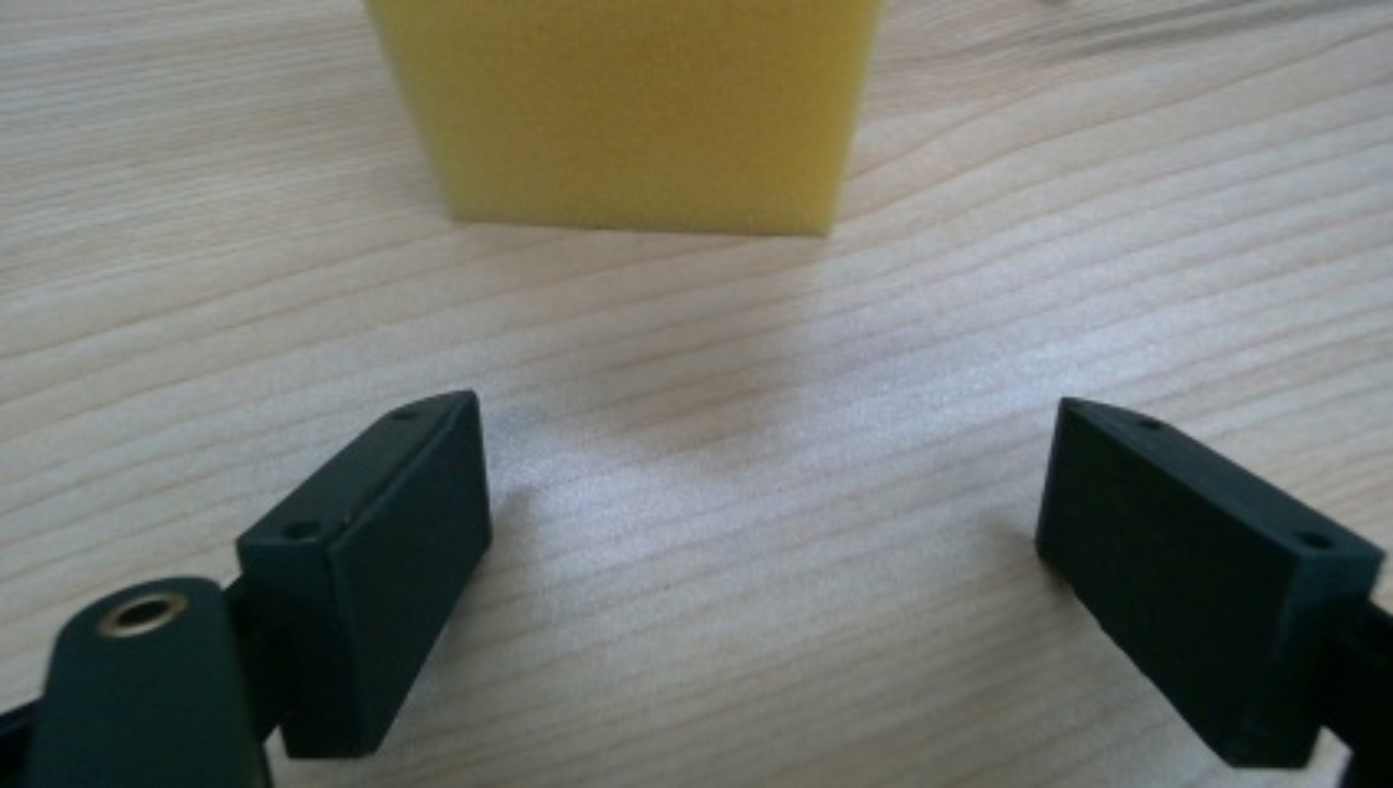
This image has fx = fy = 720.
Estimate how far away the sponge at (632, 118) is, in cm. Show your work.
Physical size: about 6.7 cm
Opposite edges: (412, 118), (855, 118)
Apparent size = 855 - 412 = 443 px
Distance = focal length * physical size / apparent size = 720 * 6.7 / 443 = 10.9 cm
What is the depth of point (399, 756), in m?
0.091
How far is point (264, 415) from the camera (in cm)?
11.2
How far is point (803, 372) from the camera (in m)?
0.116
